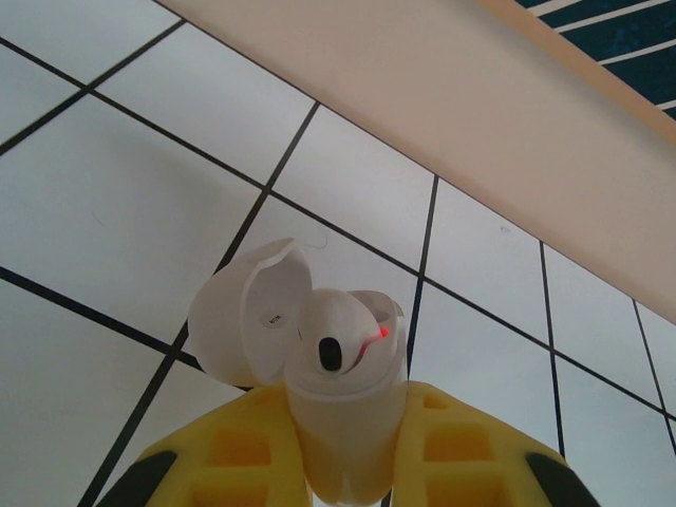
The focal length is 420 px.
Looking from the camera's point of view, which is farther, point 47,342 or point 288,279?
point 47,342

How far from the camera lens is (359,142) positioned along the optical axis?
283mm

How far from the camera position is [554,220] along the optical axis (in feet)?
1.034

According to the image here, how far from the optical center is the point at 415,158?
0.999ft

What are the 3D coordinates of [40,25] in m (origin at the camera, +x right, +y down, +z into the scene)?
(-0.151, -0.118, 0.212)

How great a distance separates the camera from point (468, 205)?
0.303 meters

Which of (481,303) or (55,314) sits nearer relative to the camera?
(55,314)

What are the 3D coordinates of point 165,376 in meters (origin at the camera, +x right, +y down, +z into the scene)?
(-0.063, 0.044, 0.152)

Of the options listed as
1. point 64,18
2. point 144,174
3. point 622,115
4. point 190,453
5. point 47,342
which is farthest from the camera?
point 622,115

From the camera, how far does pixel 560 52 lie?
0.772 ft

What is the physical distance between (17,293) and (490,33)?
261mm

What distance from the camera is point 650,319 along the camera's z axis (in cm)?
33.6

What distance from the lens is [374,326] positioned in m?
0.077

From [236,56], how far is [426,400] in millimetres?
261

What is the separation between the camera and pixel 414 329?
0.717 ft

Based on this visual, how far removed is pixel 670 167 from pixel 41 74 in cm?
36.4

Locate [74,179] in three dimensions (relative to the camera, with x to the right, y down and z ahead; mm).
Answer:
(-112, -33, 177)

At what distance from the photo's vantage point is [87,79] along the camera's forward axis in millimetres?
208

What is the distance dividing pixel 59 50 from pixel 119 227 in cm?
11.0

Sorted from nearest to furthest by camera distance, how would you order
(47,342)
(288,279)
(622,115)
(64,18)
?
(288,279) < (47,342) < (64,18) < (622,115)

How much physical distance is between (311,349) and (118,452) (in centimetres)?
10.5

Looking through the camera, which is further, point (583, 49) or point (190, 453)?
point (583, 49)
